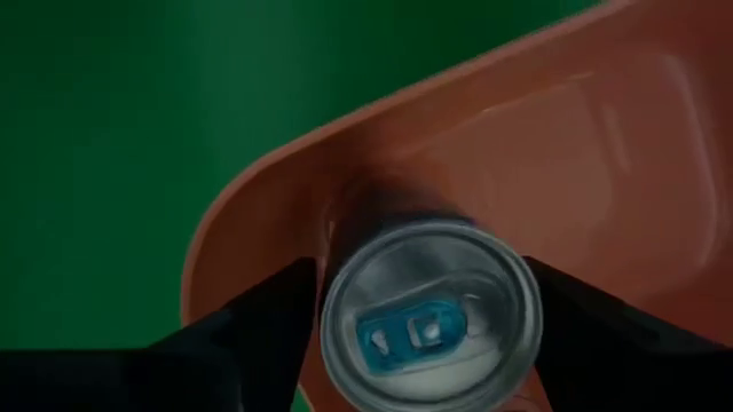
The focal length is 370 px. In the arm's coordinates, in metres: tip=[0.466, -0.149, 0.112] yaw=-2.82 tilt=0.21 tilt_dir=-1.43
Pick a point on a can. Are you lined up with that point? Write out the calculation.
Can: pixel (431, 308)
Where the gripper would land: (406, 270)
Error right in the picture ~ 0.003 m
Error up in the picture ~ -0.002 m
Picture right, in the arm's axes = (cos(yaw), sin(yaw)) = (cos(-2.82), sin(-2.82)) = (-0.949, -0.316)
Picture up, in the arm's axes = (-sin(yaw), cos(yaw)) = (0.316, -0.949)
Move = error right * picture right + error up * picture up = 0.003 * (-0.949, -0.316) + (-0.002) * (0.316, -0.949) = (-0.003, 0.001) m
Target = tip + move = (0.466, -0.149) + (-0.003, 0.001) = (0.463, -0.148) m
Distance to move = sqrt((-0.003)**2 + 0.001**2) = 0.003 m
Lined up (within 0.02 m)? 0.003 < 0.02, so yes
